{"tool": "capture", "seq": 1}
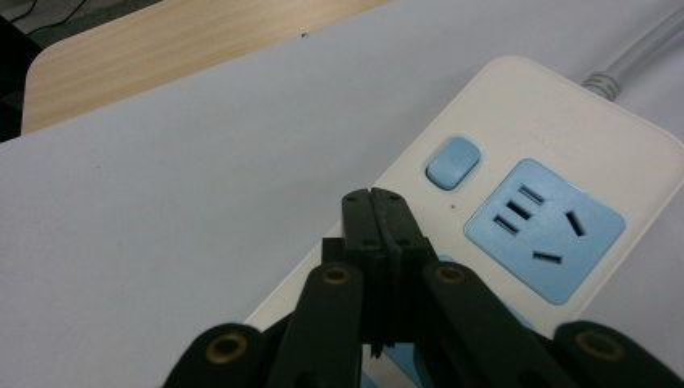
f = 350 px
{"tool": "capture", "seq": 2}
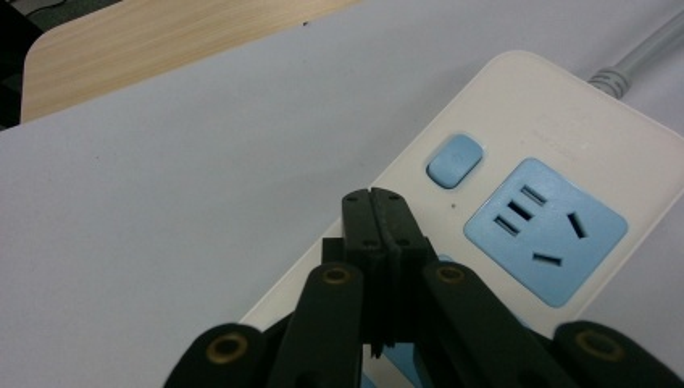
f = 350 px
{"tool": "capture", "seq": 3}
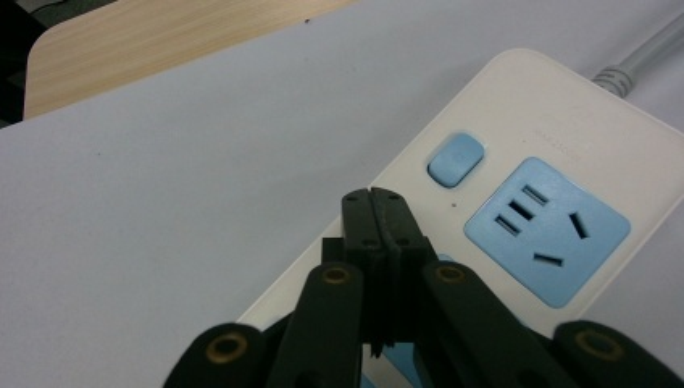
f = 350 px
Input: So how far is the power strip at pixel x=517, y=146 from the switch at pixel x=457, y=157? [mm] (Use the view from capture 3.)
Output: 19 mm.
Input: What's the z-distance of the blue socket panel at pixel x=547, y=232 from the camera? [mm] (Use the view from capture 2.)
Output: 103 mm.
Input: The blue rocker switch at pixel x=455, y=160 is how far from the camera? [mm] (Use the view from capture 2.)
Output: 113 mm.
